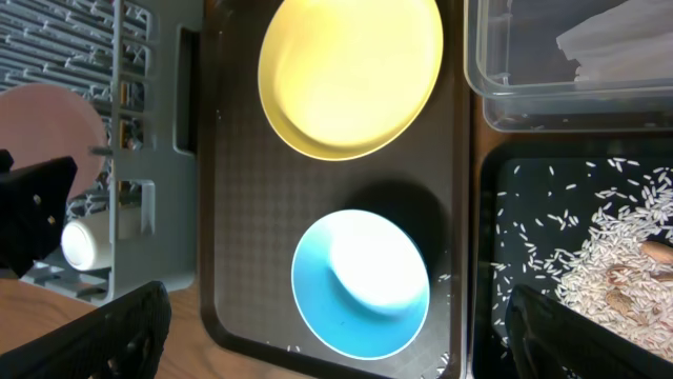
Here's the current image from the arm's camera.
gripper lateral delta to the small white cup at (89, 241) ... 0.26 m left
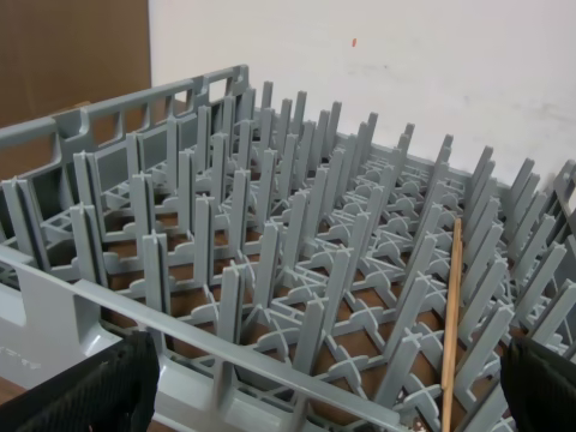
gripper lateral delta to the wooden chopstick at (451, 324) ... 0.10 m right
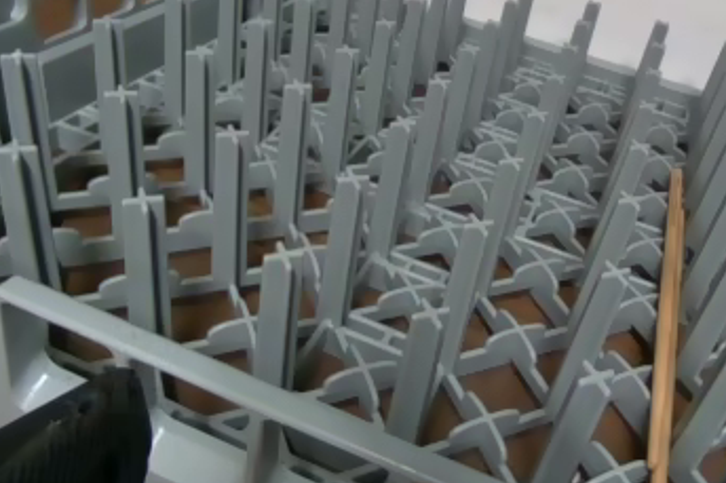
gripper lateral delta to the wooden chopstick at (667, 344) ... 0.10 m right
